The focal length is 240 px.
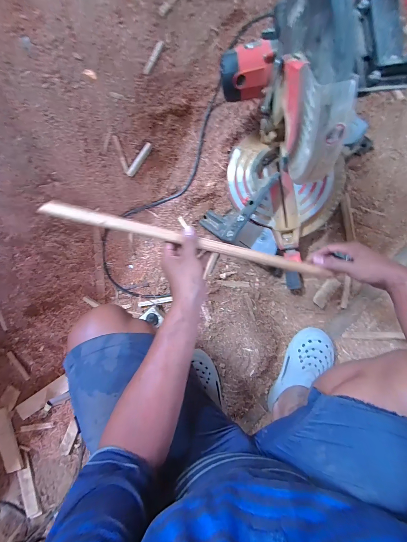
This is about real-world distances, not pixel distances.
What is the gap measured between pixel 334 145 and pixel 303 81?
93 mm

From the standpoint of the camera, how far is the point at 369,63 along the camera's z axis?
34.2cm

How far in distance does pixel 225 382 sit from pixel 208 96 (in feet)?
2.80

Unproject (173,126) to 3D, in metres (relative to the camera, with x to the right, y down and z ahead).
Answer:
(-0.088, -0.428, 0.693)

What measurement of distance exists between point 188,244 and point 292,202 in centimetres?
35.8

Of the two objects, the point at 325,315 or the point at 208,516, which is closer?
the point at 208,516

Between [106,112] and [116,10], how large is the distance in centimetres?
29.1

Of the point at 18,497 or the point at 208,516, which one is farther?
the point at 18,497

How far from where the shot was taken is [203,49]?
687 mm

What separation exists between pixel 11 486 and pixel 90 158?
1122mm

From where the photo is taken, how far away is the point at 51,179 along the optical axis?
29.03 inches

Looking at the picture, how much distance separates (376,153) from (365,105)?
15.6 centimetres

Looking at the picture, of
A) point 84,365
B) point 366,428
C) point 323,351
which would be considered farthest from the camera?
point 323,351

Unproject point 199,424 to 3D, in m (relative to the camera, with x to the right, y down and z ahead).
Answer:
(-0.007, 0.275, 0.426)

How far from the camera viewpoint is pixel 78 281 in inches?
29.91

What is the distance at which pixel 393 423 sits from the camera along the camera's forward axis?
0.27m

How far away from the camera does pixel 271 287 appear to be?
27.93 inches

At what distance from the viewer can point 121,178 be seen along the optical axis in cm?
72.1

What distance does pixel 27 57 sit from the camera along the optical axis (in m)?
0.72

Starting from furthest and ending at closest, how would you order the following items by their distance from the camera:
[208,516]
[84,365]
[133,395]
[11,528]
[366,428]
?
[11,528] > [84,365] > [133,395] > [366,428] > [208,516]

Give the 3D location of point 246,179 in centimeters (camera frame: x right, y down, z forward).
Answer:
(11.5, -24.5, 63.3)

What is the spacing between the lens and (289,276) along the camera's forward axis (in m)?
0.66

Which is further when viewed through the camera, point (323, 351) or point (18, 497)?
point (18, 497)
